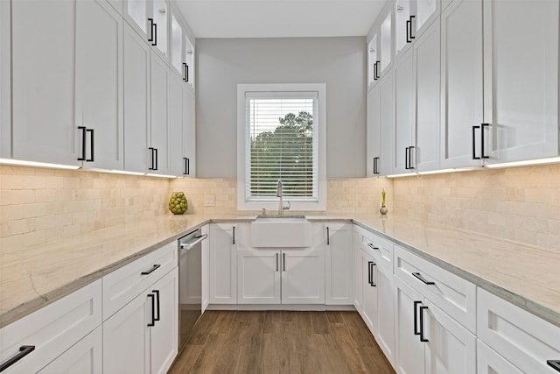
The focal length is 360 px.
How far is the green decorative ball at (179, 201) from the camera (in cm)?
377.3
